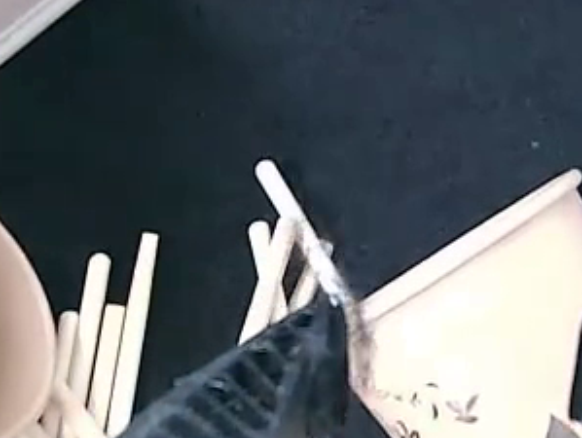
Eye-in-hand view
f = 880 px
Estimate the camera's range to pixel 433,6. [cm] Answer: 25.3 cm
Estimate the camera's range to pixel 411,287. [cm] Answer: 17.4 cm
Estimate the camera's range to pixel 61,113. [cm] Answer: 26.6 cm
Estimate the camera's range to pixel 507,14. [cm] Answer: 24.9 cm
